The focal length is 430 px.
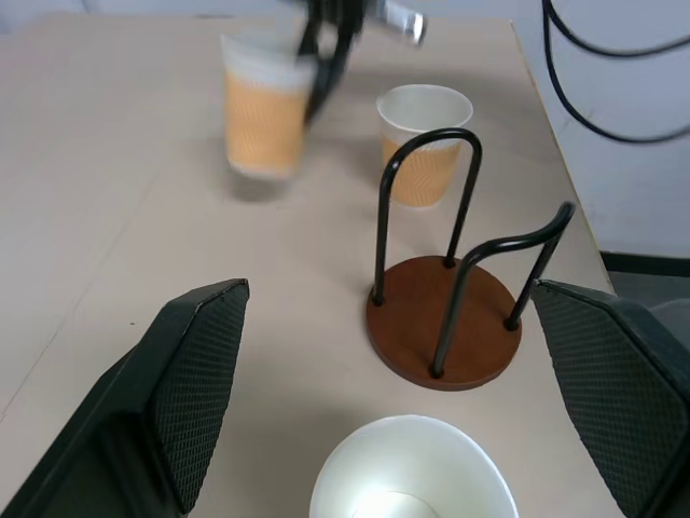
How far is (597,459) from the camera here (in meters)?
0.08

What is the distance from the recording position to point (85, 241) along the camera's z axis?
35.7 centimetres

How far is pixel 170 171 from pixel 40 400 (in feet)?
0.77

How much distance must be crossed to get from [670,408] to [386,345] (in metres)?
0.22

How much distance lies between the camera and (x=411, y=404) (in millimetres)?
258

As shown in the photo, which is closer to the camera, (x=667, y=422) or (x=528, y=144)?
(x=667, y=422)

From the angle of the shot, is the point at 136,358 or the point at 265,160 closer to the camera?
the point at 136,358

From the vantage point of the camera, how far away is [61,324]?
30.3cm

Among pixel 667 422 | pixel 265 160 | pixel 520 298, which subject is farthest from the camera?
pixel 265 160

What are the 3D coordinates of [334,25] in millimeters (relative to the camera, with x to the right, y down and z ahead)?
(-8, -166, 296)

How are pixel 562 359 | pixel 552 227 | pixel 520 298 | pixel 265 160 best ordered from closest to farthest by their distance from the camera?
pixel 562 359 < pixel 552 227 < pixel 520 298 < pixel 265 160

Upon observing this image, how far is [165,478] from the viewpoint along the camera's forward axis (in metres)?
0.06

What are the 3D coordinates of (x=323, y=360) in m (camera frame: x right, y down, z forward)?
(-0.014, 0.065, 0.278)

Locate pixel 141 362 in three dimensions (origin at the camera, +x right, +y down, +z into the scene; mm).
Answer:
(-31, 15, 64)

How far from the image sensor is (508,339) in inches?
10.71

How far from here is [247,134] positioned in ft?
1.03

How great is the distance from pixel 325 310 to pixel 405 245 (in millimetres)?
90

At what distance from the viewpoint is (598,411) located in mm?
76

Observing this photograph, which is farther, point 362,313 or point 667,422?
point 362,313

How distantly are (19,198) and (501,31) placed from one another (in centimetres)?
64.0

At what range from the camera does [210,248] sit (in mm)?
347

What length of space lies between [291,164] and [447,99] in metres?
0.14

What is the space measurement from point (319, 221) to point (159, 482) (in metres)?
0.31
